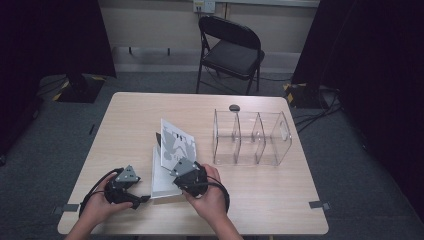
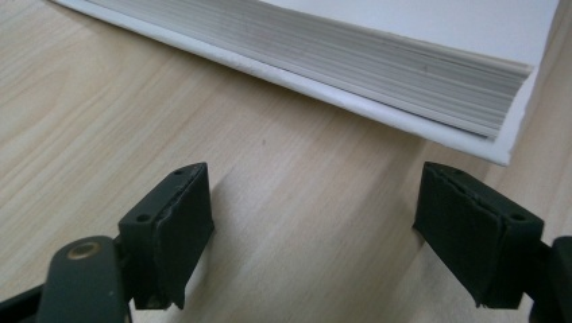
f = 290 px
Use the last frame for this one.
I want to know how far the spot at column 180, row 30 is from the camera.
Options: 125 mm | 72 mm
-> 125 mm
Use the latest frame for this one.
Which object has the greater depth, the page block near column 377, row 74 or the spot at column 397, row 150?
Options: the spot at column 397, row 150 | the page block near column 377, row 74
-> the spot at column 397, row 150
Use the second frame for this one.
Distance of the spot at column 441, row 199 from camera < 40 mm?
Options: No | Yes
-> No
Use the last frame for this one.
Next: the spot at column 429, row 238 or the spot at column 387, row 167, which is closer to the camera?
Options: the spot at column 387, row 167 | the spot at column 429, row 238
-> the spot at column 429, row 238
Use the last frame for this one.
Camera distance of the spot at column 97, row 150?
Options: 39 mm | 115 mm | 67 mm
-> 115 mm
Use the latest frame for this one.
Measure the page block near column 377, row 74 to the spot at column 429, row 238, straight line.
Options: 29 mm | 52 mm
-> 52 mm
